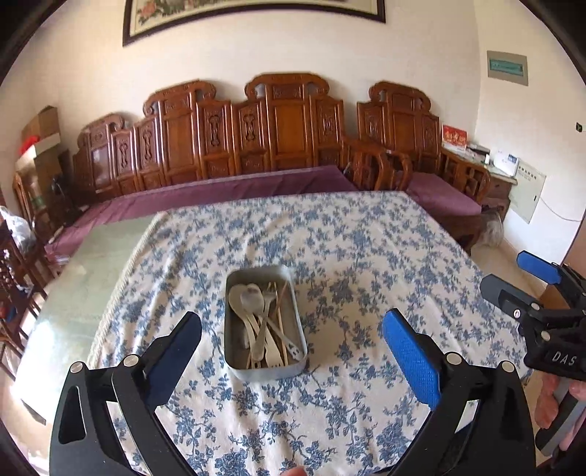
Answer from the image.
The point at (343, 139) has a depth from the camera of one hundred twenty-six centimetres.
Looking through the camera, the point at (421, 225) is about sixty-five centimetres away.
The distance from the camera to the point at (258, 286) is forty-six centimetres.
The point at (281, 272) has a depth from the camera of forty-five centimetres.
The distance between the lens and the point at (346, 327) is thirty-eight centimetres.
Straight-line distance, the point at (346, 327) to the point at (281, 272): seventeen centimetres.
